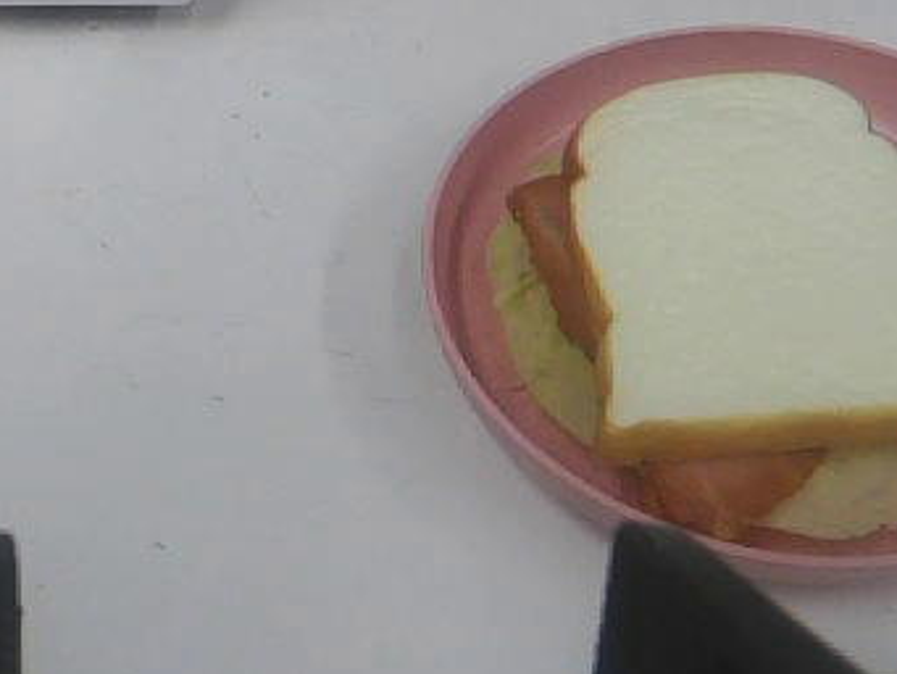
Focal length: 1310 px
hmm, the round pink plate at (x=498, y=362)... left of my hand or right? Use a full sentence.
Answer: Aligning the TCP with the round pink plate at (x=498, y=362) requires a shift to the right.
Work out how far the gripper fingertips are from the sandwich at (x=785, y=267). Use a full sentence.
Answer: Right now, the sandwich at (x=785, y=267) is 29.2 cm from the gripper tips.
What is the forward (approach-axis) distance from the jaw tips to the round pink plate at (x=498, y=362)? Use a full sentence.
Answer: Projected onto the approach axis, the distance from the fingertips to the round pink plate at (x=498, y=362) comes to 26.9 cm.
